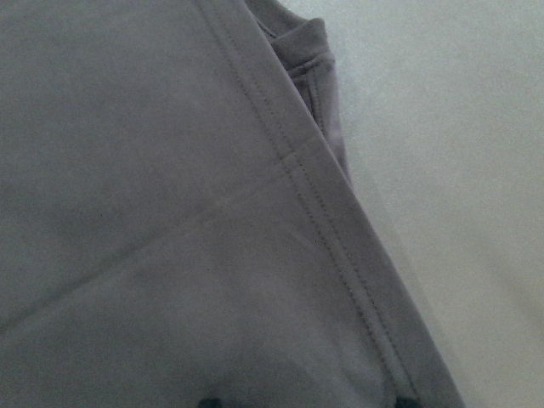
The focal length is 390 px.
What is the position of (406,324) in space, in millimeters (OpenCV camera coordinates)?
(52, 47, 153)

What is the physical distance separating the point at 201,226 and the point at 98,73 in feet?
0.320

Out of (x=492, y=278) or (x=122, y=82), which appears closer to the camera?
(x=492, y=278)

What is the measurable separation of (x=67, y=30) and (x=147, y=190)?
0.103m

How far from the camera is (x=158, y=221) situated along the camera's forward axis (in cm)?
17.4

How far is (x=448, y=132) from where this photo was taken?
0.172 metres

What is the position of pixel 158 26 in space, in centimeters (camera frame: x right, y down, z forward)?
(-5.8, -9.0, 20.1)

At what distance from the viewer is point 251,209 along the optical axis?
0.172 meters

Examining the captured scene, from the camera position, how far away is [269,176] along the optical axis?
17.5 cm

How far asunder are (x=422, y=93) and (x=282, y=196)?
0.079 meters

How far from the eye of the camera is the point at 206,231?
0.171m

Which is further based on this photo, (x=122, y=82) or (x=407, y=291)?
(x=122, y=82)

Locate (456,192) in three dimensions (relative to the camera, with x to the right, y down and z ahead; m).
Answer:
(0.077, -0.004, 0.165)

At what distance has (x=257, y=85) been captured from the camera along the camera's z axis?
186 mm

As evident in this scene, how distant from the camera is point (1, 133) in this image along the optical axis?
0.636 ft

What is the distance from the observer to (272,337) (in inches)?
6.17

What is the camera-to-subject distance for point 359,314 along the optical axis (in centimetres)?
15.7

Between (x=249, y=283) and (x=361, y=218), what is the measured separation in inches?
2.14

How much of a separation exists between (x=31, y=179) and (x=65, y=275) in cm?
5.1

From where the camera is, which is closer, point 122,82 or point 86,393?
point 86,393
